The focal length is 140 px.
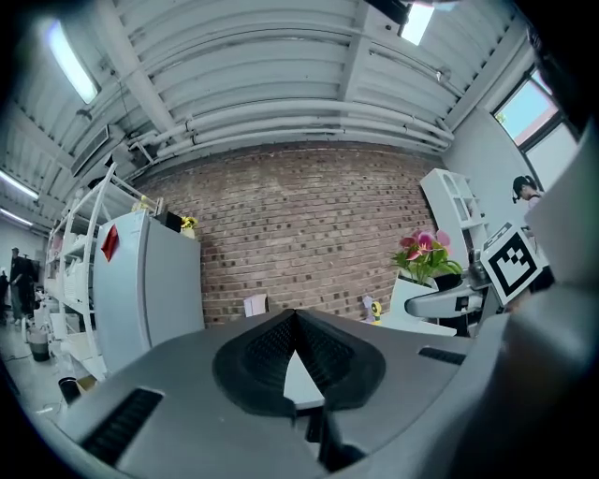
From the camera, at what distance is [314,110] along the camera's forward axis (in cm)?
110.3

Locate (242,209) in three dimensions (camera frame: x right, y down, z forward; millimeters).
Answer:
(-490, -261, 1151)

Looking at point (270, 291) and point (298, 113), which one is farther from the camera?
point (298, 113)

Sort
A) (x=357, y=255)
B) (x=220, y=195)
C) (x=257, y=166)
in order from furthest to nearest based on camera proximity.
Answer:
(x=257, y=166) → (x=220, y=195) → (x=357, y=255)

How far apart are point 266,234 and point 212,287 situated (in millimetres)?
597

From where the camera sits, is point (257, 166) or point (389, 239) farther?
point (257, 166)

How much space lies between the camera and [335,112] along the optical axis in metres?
1.142

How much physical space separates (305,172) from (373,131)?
3.554 ft

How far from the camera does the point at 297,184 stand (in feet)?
4.091

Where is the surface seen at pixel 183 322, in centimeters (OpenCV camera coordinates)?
(-68.2, 49.1, 61.9)

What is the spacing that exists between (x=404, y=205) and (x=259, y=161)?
1.589 metres

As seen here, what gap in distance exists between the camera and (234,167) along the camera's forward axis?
4.192 ft

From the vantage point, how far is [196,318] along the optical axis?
744 mm

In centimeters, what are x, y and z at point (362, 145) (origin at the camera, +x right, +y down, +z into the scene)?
(78.9, -118.2, 149.5)

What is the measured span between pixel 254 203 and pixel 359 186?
3.352 feet

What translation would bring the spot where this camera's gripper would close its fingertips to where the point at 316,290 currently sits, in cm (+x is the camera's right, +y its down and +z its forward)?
(11.8, 32.7, 89.4)

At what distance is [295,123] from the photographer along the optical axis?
1.157 m

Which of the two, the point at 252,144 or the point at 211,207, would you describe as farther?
the point at 252,144

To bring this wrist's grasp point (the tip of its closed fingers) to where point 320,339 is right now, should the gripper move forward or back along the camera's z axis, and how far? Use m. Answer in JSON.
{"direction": "back", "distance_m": 0.033}

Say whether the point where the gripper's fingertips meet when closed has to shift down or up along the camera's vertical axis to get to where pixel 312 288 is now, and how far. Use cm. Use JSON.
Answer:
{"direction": "down", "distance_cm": 31.2}

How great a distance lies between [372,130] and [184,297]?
241.3cm

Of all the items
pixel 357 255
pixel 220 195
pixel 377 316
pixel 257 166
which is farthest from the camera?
pixel 257 166

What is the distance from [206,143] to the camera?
3.676ft

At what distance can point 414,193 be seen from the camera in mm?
1340

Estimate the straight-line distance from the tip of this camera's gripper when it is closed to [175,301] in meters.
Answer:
0.908

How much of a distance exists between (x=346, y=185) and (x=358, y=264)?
2.466ft

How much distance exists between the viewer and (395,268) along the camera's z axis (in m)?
1.082
